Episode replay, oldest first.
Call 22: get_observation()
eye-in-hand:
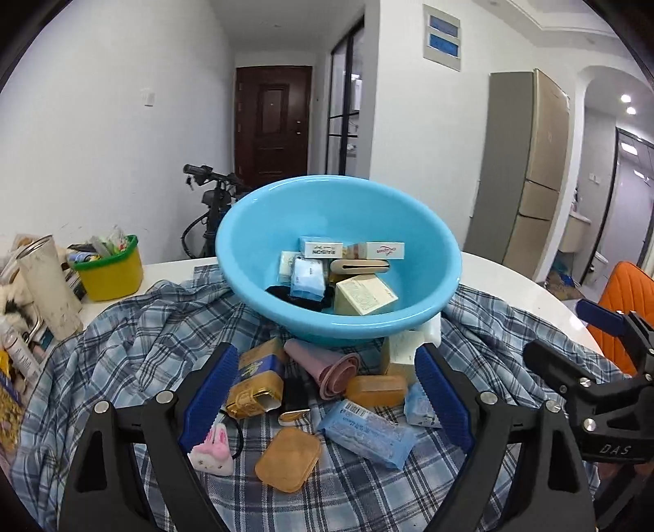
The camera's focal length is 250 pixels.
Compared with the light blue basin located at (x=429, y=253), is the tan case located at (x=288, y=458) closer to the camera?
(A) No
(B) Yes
B

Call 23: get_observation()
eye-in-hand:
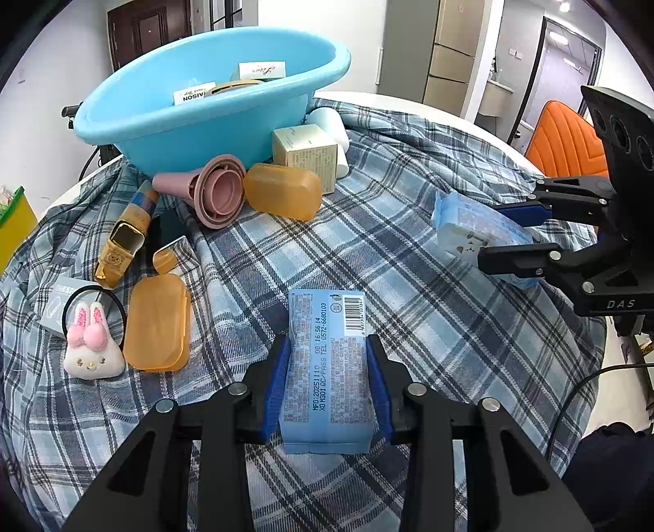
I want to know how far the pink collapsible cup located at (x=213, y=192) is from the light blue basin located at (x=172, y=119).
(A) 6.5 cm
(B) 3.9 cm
A

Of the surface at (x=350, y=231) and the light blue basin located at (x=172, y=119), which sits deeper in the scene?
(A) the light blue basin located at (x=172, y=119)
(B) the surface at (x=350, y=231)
B

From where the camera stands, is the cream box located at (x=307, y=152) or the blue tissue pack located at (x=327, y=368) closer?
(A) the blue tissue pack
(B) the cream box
A

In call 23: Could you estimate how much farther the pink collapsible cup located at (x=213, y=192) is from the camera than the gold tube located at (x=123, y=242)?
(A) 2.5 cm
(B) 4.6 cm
B

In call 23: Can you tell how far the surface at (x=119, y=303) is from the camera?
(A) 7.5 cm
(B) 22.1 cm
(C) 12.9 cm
C

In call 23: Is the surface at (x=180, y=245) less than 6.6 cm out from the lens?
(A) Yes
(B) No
B

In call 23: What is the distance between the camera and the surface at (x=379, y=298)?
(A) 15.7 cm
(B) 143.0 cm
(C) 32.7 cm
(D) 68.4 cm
A

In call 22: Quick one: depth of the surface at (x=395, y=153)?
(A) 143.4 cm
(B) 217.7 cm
A

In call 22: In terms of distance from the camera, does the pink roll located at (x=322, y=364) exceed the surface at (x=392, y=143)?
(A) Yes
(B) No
B

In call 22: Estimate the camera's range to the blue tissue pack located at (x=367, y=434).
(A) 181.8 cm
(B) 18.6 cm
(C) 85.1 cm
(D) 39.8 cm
B

